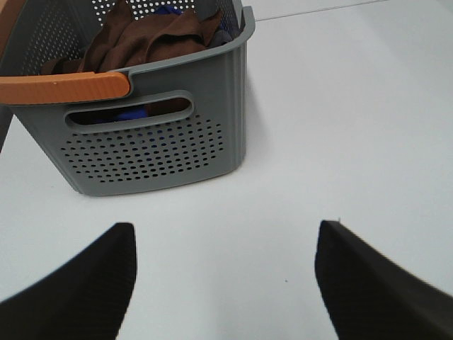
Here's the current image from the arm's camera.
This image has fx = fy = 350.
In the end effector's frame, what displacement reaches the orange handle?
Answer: left: 129 mm, up: 22 mm and forward: 191 mm
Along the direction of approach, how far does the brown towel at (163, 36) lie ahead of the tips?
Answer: about 338 mm
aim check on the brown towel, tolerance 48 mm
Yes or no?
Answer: no
